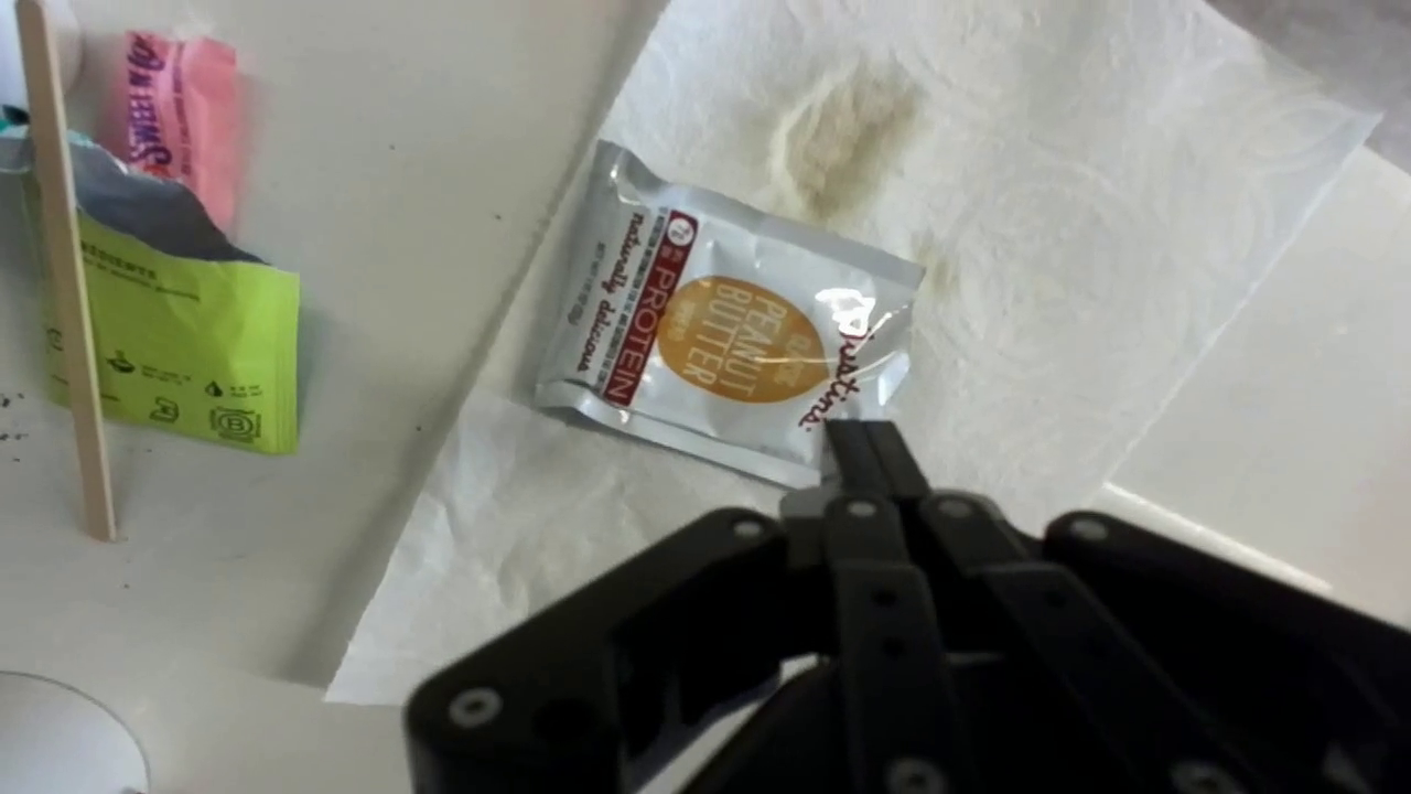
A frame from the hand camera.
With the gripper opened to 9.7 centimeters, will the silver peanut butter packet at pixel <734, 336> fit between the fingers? Yep
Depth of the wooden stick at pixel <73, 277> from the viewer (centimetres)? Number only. 18.0
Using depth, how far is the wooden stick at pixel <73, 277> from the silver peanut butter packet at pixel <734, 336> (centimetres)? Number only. 15.2
